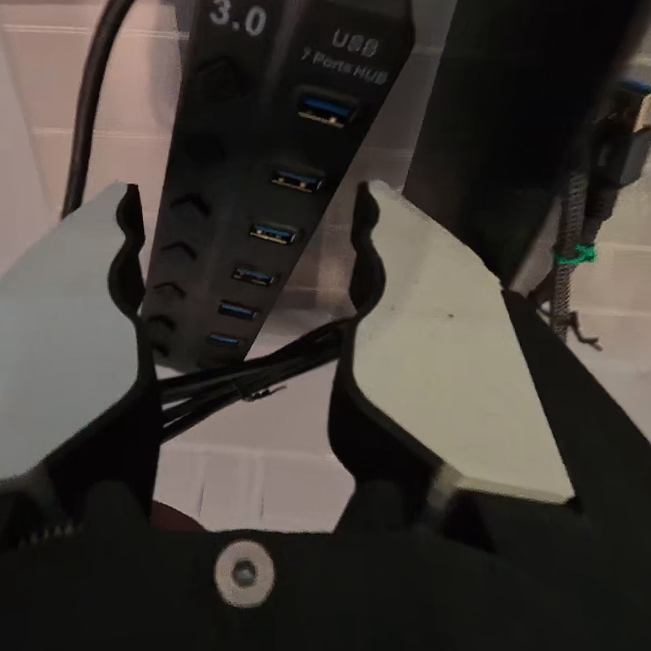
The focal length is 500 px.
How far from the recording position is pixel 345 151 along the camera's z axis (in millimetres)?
116

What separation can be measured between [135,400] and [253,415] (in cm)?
15.5

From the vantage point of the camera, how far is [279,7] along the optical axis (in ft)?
0.289

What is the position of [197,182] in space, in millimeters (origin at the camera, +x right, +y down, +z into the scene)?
(-35, -38, 126)

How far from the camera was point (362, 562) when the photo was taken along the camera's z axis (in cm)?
5.7

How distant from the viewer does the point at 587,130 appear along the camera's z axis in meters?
0.083

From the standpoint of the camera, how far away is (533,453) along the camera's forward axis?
0.073 metres

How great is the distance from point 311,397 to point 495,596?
0.567 feet

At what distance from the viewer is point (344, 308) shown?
0.223 metres

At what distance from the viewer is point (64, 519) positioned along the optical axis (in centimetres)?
6.8

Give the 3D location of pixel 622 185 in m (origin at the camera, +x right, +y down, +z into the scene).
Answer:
(0.085, -0.043, 0.157)

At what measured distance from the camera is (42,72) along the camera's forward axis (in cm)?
13.3

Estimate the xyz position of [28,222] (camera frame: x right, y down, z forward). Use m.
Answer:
(-0.119, -0.040, 0.179)

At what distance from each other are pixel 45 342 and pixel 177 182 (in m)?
0.066

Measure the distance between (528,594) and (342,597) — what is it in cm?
1.8

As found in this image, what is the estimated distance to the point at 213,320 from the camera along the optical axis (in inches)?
6.96
